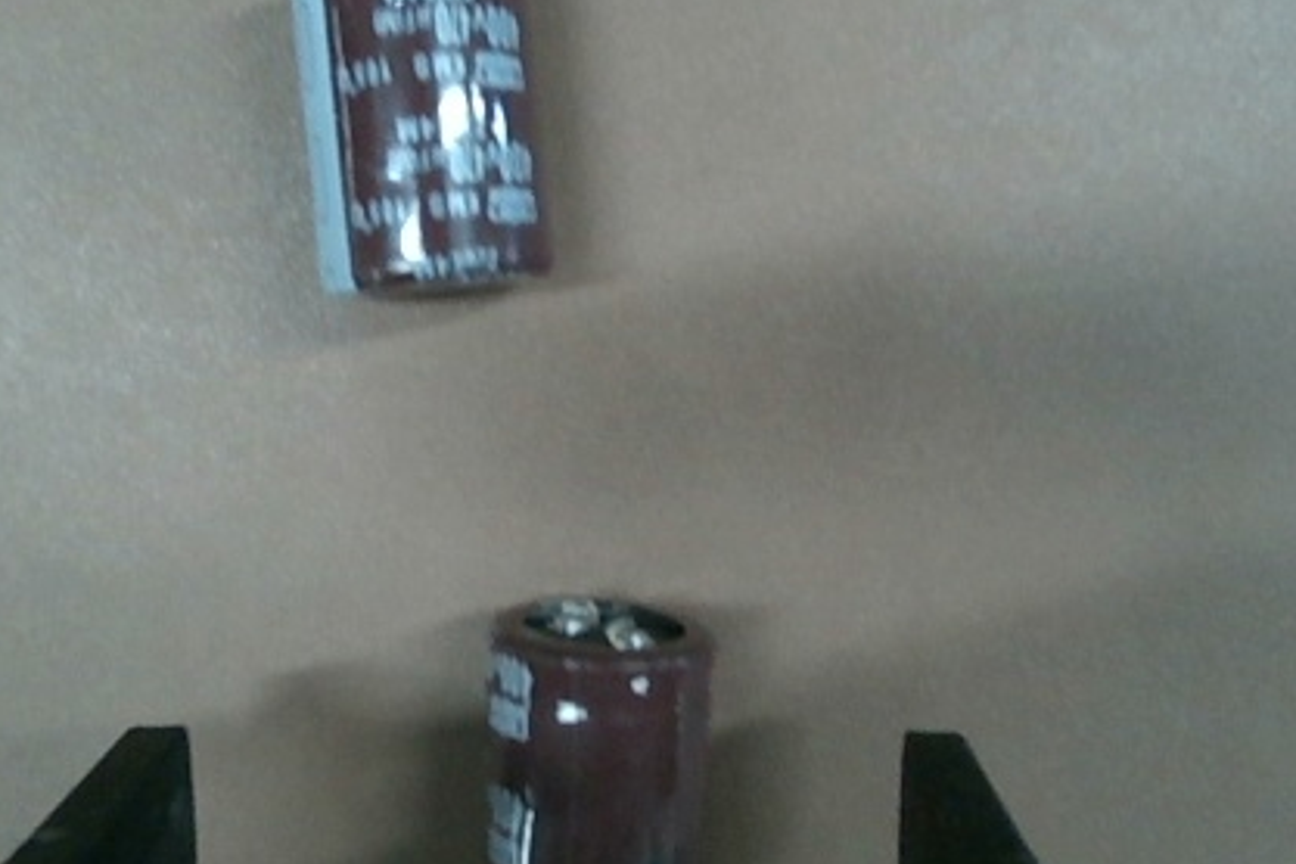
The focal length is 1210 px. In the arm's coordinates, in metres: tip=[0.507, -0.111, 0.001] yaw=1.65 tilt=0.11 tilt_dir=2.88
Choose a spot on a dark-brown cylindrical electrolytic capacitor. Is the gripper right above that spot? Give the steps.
Dark-brown cylindrical electrolytic capacitor: pixel (595, 679)
Spot straight below the gripper: (546, 798)
Offset right in the picture ≈ 0.007 m
Offset up in the picture ≈ 0.021 m
Picture right, in the arm's axes = (cos(yaw), sin(yaw)) = (cos(1.65), sin(1.65)) = (-0.079, 0.997)
Picture up, in the arm's axes = (-sin(yaw), cos(yaw)) = (-0.997, -0.079)
Move = offset right × picture right + offset up × picture up = 0.007 × (-0.079, 0.997) + 0.021 × (-0.997, -0.079) = (-0.021, 0.005) m
Goal = tip + move = (0.507, -0.111) + (-0.021, 0.005) = (0.486, -0.106) m
Distance to move = √((-0.021)² + 0.005²) = 0.022 m
Lined up (within 0.02 m)? 0.022 ≥ 0.02, so no
